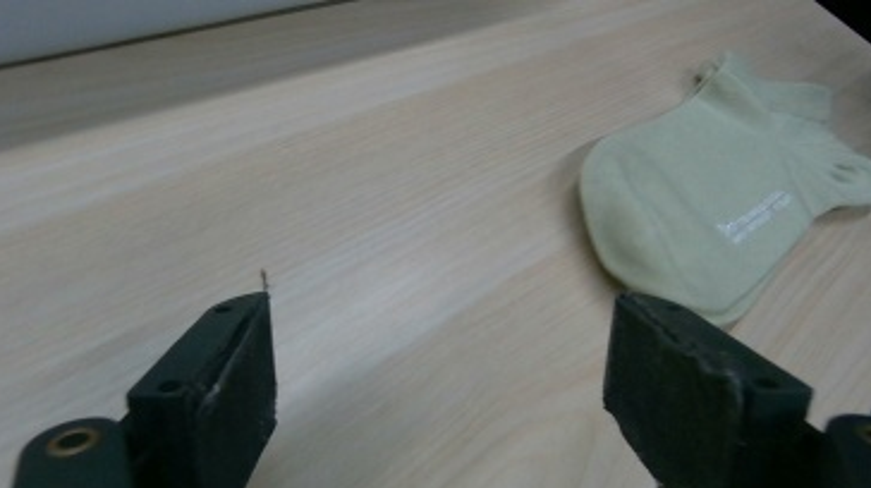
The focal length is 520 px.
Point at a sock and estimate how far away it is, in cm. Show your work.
Pixel: (721, 204)
Edge pixels: (663, 116), (781, 257)
Apparent size = sqrt((781 - 663)^2 + (257 - 116)^2) = 184 px
True size ≈ 8.0 cm
Distance from the camera = focal length * true size / apparent size = 520 * 8.0 / 184 = 22.6 cm
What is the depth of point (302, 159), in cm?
17.1
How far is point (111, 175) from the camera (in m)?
0.149
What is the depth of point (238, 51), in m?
0.187
